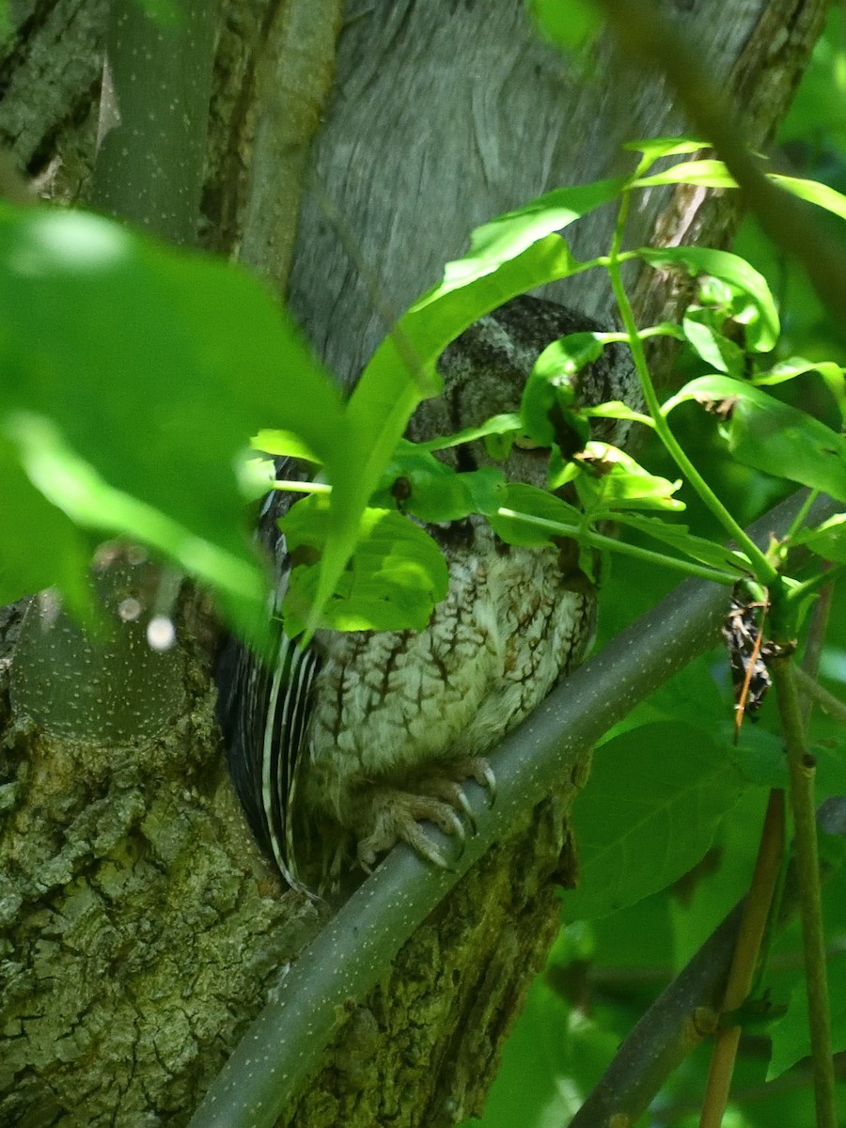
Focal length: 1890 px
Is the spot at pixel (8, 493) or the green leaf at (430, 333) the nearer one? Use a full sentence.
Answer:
When the spot at pixel (8, 493) and the green leaf at (430, 333) are compared by distance to the camera, the closer is the spot at pixel (8, 493).
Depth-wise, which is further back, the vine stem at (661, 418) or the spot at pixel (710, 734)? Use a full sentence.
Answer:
Of the vine stem at (661, 418) and the spot at pixel (710, 734), the one with the larger depth is the spot at pixel (710, 734).
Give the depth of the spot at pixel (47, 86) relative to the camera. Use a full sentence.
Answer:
From the viewpoint of this photo, the spot at pixel (47, 86) is 80.5 centimetres away.
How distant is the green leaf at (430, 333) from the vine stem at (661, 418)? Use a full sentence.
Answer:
The green leaf at (430, 333) lies at a distance from the vine stem at (661, 418) of about 9.0 centimetres.
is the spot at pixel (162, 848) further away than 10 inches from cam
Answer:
yes
